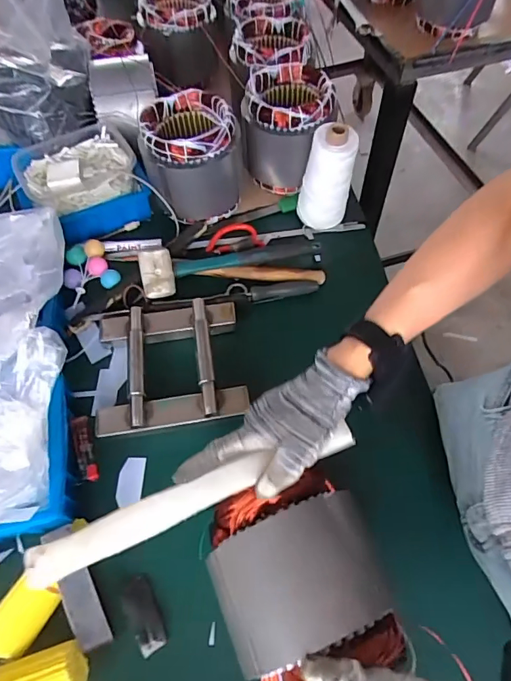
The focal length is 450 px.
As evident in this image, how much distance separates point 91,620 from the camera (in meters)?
0.471

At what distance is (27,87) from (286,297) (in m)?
0.471

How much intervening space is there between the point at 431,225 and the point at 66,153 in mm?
1658

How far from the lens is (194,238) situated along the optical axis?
2.432ft

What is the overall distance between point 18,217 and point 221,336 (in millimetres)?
304

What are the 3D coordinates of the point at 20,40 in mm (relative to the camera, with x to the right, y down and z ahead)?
(-313, -399, 602)

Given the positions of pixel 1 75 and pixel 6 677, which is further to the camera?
pixel 1 75

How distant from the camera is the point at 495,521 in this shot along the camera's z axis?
0.375m

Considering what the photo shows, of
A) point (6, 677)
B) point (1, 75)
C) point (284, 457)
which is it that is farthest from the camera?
point (1, 75)

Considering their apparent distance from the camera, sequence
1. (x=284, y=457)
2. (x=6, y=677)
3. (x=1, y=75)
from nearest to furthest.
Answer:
(x=284, y=457) → (x=6, y=677) → (x=1, y=75)

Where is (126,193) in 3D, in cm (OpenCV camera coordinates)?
(-20.9, -23.9, 73.6)

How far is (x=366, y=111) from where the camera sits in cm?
237.7

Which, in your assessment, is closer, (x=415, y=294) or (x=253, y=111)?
(x=415, y=294)

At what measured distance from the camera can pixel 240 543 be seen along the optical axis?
0.395 m

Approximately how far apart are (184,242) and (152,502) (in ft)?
1.484

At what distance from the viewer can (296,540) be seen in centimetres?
39.2

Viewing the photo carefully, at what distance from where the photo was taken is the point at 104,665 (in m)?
0.468

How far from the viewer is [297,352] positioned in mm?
700

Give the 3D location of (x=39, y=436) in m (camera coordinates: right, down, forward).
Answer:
(-0.235, 0.104, 0.495)

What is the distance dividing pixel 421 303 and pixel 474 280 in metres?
0.049

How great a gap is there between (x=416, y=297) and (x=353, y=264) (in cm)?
34.6

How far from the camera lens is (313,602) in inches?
14.56

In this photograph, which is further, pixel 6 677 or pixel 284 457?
pixel 6 677
